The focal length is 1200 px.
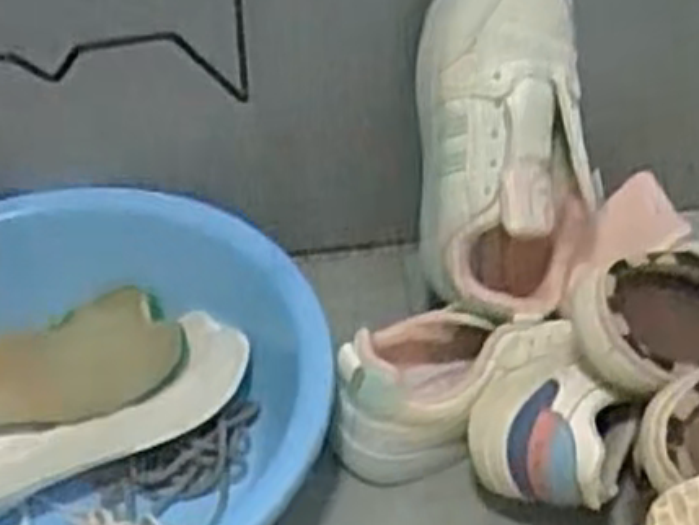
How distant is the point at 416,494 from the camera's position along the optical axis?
0.755 m

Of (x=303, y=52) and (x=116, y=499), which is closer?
(x=116, y=499)

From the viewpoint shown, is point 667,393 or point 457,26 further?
point 457,26

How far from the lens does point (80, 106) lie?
0.986 metres

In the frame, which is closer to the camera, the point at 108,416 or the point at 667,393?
the point at 667,393

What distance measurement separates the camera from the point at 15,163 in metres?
1.080

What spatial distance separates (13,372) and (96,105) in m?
0.268

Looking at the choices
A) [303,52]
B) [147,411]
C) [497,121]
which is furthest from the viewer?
[303,52]

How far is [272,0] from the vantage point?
2.809ft

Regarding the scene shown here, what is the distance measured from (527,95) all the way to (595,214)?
10.5 centimetres

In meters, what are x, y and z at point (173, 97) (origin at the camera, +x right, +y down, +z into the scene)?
(-0.142, -0.134, 0.985)

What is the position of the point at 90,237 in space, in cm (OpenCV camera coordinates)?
(-17.7, -1.7, 83.4)

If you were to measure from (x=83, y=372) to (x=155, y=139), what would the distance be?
28.8 cm

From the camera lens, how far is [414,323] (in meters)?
0.767

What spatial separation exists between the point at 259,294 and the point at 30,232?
164mm

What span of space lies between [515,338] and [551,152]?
0.118 metres

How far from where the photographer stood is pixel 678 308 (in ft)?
2.410

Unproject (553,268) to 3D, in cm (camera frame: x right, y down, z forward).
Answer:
(13.4, 0.4, 78.0)

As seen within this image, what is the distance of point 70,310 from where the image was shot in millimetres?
848

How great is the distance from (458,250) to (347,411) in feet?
0.400

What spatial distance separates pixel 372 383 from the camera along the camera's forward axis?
2.379 ft

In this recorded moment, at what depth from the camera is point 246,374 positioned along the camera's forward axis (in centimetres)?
79.4

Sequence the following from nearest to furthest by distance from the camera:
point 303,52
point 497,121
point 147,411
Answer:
point 497,121 < point 147,411 < point 303,52
